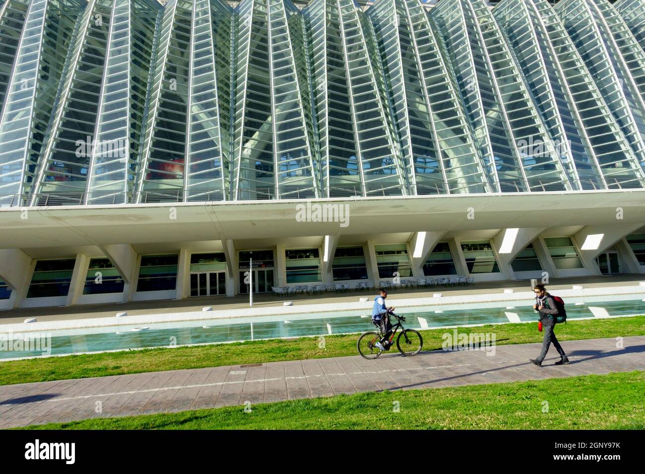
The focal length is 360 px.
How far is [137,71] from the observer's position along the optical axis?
27094 millimetres

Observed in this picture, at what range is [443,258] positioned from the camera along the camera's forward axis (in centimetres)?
3278

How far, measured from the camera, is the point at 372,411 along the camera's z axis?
188 inches

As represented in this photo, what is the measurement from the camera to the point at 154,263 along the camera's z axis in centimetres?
2984

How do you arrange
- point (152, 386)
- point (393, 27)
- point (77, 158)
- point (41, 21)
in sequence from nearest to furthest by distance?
point (152, 386), point (77, 158), point (41, 21), point (393, 27)

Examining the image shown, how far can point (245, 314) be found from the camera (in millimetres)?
17266

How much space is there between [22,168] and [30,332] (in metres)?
11.5

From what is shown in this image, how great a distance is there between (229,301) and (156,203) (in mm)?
8283

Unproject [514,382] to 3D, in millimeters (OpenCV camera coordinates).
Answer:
(3194, 2419, 5934)

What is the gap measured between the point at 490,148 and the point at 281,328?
20.7 m

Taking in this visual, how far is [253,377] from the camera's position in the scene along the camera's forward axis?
702cm

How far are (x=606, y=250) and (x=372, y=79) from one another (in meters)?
28.1

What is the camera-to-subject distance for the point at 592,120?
2861 centimetres

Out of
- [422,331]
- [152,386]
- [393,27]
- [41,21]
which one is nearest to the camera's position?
[152,386]

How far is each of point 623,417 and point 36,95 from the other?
32.5 meters

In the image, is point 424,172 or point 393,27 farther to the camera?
point 393,27

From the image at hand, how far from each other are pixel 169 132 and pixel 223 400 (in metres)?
22.8

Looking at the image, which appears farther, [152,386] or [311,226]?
[311,226]

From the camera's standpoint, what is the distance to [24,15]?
28.1m

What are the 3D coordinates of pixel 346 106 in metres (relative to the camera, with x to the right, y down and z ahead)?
(1.86, -10.30, 28.12)

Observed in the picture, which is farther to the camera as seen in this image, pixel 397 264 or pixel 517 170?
pixel 397 264

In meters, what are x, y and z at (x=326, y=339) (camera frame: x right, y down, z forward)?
(0.13, 3.08, 10.70)

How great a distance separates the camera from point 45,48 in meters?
26.5
